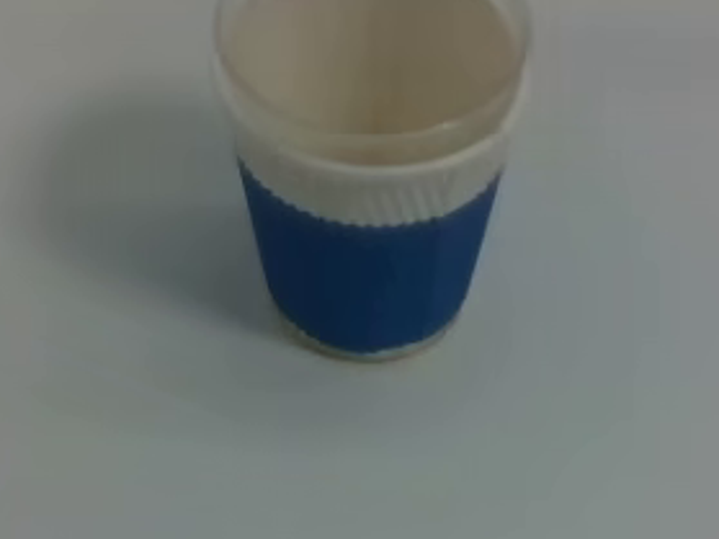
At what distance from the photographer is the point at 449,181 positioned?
0.36m

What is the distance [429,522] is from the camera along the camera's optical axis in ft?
1.28

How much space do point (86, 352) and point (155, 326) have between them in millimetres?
20

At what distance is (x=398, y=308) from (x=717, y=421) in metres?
0.09

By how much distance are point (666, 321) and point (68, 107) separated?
0.638 feet

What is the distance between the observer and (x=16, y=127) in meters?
0.48

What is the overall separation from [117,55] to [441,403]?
0.17 meters

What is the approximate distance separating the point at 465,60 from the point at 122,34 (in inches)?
6.79

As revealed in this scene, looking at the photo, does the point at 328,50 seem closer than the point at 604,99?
Yes

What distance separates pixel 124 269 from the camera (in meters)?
0.45

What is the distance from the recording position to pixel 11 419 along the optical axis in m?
0.41

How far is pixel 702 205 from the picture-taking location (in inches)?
18.31

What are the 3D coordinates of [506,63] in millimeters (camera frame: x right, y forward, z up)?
(34, 365, 47)

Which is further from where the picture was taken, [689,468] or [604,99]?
[604,99]

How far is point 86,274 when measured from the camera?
44.5cm

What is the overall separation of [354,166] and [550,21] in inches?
7.38

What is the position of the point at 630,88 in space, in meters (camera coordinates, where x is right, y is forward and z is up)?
(0.085, 0.498, 0.056)

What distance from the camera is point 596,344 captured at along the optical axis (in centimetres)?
42.9

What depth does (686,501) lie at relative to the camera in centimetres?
39.4

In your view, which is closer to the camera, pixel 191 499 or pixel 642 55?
pixel 191 499

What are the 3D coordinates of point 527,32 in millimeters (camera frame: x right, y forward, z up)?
(39, 367, 55)
